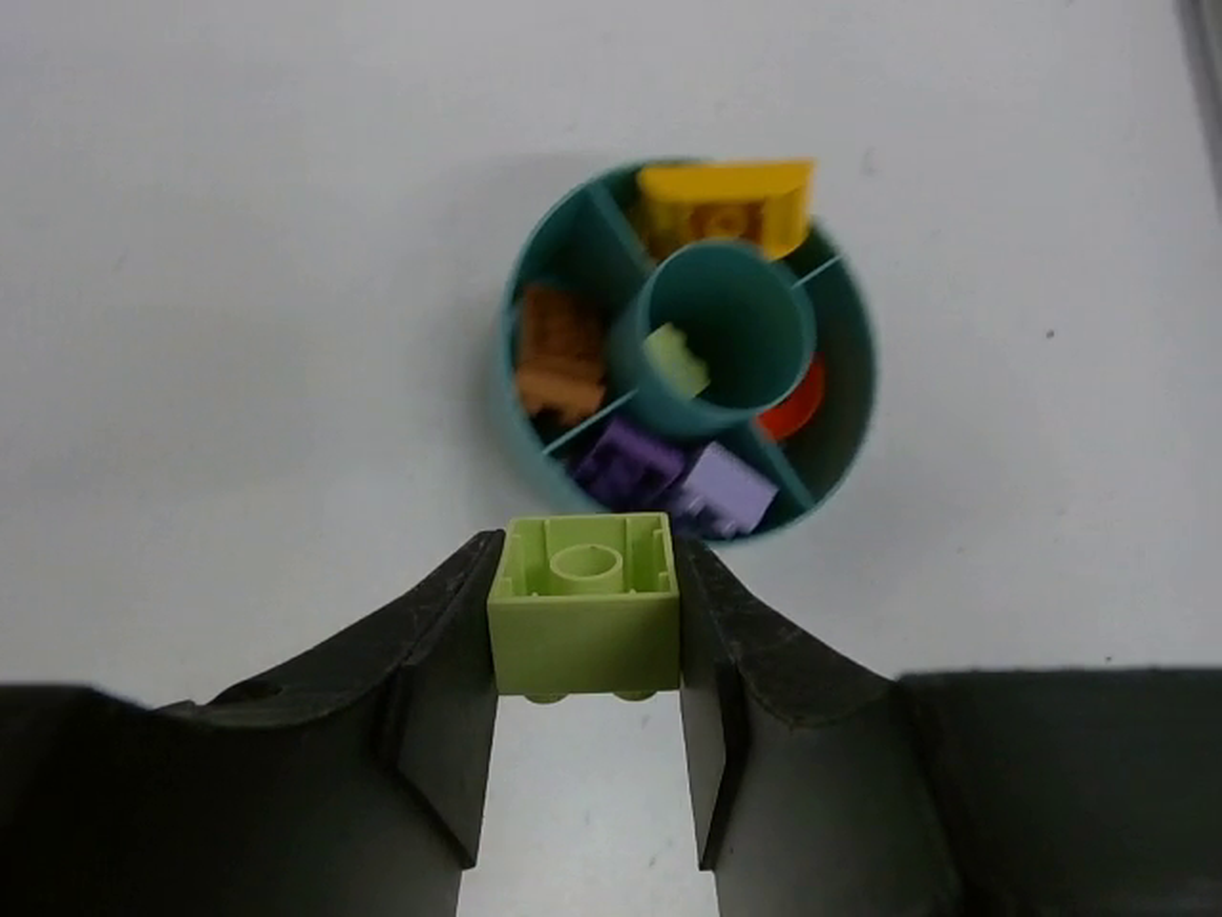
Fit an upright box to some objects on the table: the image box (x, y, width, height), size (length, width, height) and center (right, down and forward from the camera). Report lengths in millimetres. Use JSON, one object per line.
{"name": "teal divided round container", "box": [491, 164, 385, 379], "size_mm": [146, 127, 119], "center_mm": [25, -33, 309]}

